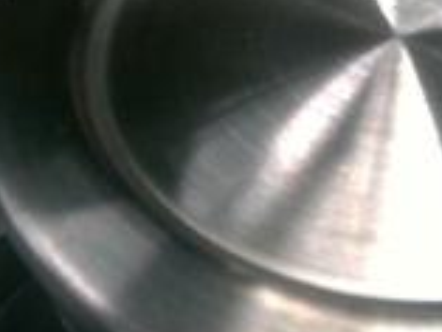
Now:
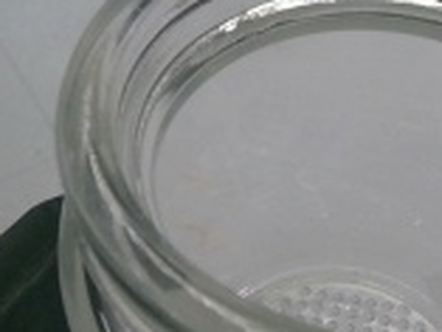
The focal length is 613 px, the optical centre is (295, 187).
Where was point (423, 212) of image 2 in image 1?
out of view
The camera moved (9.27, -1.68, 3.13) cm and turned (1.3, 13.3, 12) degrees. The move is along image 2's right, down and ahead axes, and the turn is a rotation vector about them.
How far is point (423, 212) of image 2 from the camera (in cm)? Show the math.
Match in image 1: out of view, so can't triangulate
Depth: about 17.1 cm
